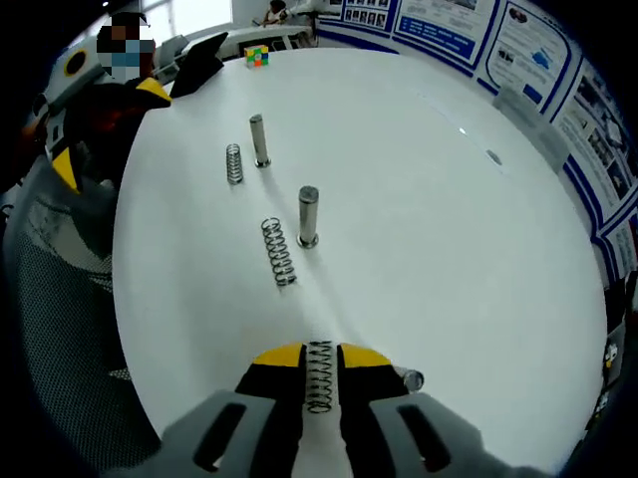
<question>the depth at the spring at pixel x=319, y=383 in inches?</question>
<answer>4.7</answer>
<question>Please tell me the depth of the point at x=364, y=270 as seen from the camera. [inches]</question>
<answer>6.2</answer>
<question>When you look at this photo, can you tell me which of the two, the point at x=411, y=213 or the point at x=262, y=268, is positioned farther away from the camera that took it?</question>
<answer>point at x=411, y=213</answer>
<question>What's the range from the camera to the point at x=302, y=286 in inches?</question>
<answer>5.9</answer>
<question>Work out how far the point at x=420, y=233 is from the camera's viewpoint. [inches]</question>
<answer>7.0</answer>
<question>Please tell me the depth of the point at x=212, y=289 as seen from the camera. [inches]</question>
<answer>5.5</answer>
